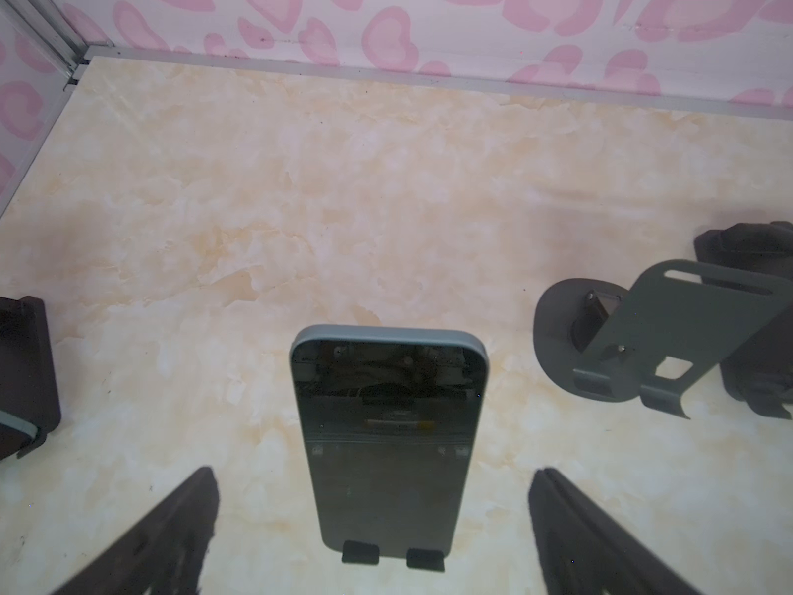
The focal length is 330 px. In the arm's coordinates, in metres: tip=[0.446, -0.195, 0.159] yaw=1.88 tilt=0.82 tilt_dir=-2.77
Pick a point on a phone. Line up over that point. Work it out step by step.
Phone: at (390, 387)
Going straight down, the gripper lands at: (378, 469)
Error right in the image: about 0.006 m
Error up in the image: about 0.029 m
Image right, in the arm's axes = (cos(yaw), sin(yaw)) = (cos(1.88), sin(1.88)) = (-0.304, 0.953)
Image up, in the arm's axes = (-sin(yaw), cos(yaw)) = (-0.953, -0.304)
Move = error right * image right + error up * image up = 0.006 * (-0.304, 0.953) + 0.029 * (-0.953, -0.304) = (-0.029, -0.003) m
Target = tip + move = (0.446, -0.195) + (-0.029, -0.003) = (0.417, -0.198) m
Length of the move = sqrt((-0.029)^2 + (-0.003)^2) = 0.029 m
Already lined up (within 0.02 m)? 0.029 >= 0.02, so no
